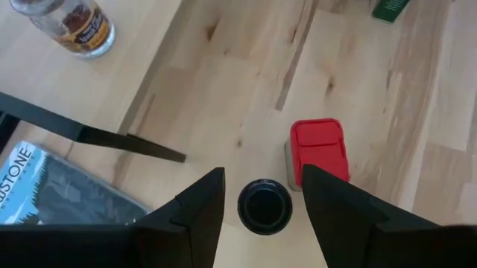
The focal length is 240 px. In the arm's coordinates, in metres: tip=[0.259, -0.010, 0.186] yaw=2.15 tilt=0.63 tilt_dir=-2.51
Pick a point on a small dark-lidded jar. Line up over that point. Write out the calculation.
Small dark-lidded jar: pixel (265, 206)
Going straight down, the gripper lands at: (258, 190)
Offset right in the image ~ 0.006 m
Offset up in the image ~ -0.012 m
Image right, in the arm's axes = (cos(yaw), sin(yaw)) = (cos(2.15), sin(2.15)) = (-0.547, 0.837)
Image up, in the arm's axes = (-sin(yaw), cos(yaw)) = (-0.837, -0.547)
Move = offset right * image right + offset up * image up = 0.006 * (-0.547, 0.837) + (-0.012) * (-0.837, -0.547) = (0.007, 0.012) m
Target = tip + move = (0.259, -0.010) + (0.007, 0.012) = (0.266, 0.002) m
Distance to move = sqrt(0.007**2 + 0.012**2) = 0.014 m
Lined up before moving (within 0.02 m)? 0.014 < 0.02, so yes
